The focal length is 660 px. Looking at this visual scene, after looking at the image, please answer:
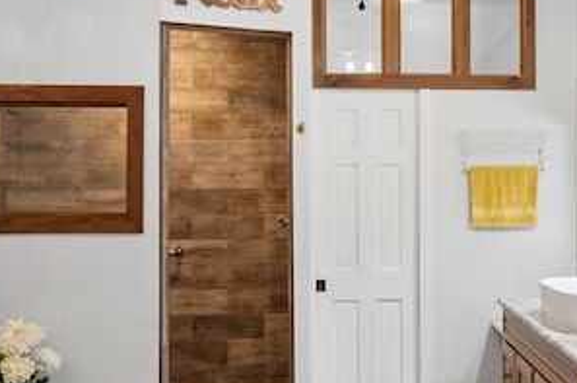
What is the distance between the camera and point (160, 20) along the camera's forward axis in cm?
350

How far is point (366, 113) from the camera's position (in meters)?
3.75

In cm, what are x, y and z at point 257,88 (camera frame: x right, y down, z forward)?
(-19, -72, 475)

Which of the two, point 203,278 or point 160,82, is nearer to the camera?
point 160,82

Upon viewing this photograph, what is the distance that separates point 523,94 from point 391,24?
861 millimetres

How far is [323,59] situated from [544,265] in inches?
68.2

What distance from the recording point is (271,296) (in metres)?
4.76

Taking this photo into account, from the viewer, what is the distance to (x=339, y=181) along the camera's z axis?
377 cm

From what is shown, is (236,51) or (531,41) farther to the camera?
(236,51)

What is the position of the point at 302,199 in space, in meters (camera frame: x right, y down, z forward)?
(0.09, 0.04, 3.55)

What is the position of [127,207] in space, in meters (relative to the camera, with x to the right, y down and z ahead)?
(-0.77, 0.08, 3.49)

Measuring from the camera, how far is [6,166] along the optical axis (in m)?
3.59

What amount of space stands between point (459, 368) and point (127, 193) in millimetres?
2035

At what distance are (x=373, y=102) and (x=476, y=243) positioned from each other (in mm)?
1006

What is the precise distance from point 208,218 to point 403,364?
5.86 feet

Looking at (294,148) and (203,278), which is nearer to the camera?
(294,148)

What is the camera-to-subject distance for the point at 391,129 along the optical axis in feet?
12.3

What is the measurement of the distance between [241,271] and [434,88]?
6.41 ft

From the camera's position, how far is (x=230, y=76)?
4771mm

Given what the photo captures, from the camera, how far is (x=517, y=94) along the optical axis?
3.63 m

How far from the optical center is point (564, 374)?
7.17 ft
